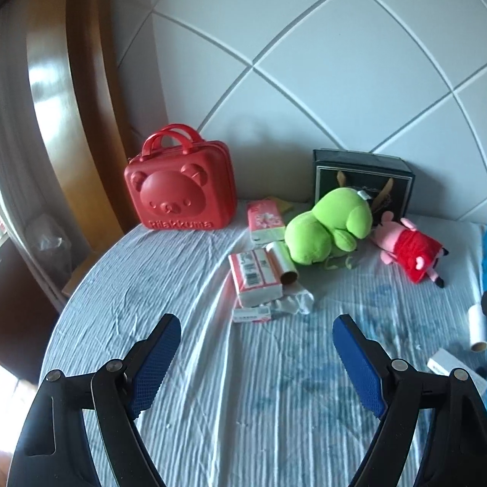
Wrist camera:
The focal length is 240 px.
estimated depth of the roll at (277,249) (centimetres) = 50.8
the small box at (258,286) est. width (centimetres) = 7.9
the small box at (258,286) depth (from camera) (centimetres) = 43.0
